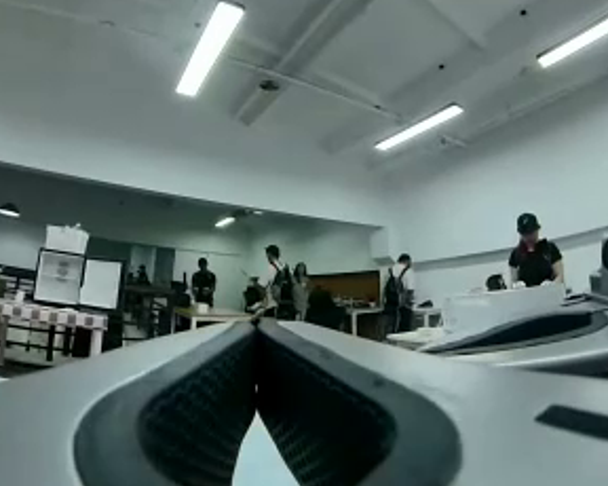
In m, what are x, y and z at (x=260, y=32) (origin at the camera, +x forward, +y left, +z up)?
(2.799, 0.394, 2.154)

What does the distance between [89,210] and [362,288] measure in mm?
5148

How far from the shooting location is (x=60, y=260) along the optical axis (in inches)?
91.69

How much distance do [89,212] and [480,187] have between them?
6.418 metres

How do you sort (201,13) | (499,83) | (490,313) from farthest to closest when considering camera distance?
(499,83) → (201,13) → (490,313)

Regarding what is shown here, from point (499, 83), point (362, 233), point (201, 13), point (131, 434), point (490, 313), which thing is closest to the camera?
point (131, 434)

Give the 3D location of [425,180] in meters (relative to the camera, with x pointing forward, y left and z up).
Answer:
(5.107, -2.001, 0.957)

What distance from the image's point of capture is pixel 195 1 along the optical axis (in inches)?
91.77

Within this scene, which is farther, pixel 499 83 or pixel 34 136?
pixel 499 83

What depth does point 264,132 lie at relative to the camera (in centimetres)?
442.3

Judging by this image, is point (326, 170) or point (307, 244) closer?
point (326, 170)

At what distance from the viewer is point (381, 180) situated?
5725mm

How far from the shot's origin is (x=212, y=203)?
403.5cm

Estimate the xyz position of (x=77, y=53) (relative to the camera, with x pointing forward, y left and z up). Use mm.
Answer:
(2806, 2751, 2222)

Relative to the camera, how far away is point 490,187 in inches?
170.67

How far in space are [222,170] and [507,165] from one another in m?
3.938

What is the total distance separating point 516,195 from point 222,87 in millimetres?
4214

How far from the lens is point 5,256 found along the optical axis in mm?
4325

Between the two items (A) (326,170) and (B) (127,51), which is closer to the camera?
(B) (127,51)

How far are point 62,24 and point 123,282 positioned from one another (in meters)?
2.924

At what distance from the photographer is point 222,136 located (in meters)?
4.028

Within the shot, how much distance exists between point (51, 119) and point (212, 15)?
2.542 m

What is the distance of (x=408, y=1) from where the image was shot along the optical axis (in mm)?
2351
